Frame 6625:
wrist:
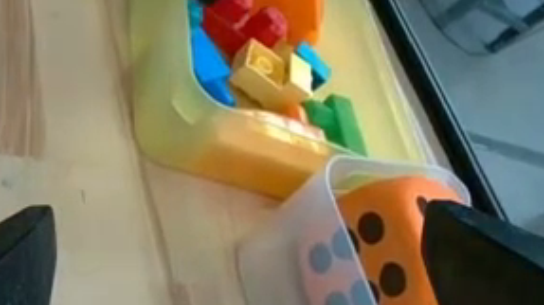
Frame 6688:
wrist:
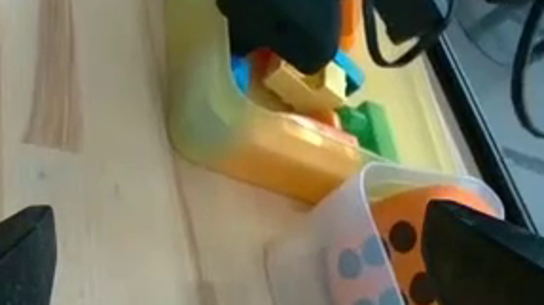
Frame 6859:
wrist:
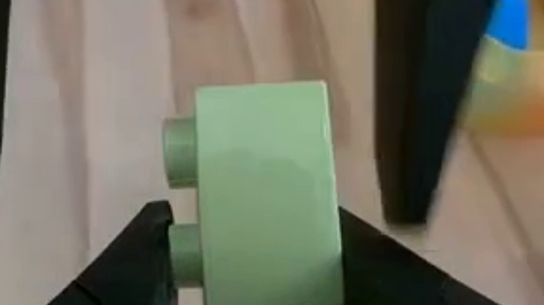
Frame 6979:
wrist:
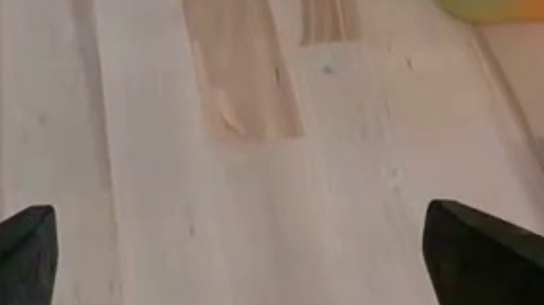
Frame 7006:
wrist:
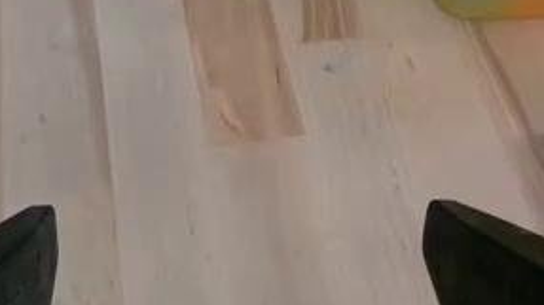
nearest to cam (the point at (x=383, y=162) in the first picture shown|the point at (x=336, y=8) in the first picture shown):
point at (x=383, y=162) in the first picture shown
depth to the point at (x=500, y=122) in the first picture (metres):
3.080
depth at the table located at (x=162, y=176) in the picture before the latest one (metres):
0.264
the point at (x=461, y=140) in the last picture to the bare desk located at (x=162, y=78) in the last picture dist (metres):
0.139
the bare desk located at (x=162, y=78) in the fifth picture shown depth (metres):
0.285
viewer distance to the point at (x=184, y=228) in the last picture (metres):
0.255
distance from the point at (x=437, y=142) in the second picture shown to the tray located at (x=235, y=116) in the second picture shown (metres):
0.296
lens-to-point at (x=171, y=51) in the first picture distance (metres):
0.322
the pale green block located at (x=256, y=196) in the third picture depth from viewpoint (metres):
0.089
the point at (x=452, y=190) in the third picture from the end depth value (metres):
0.295
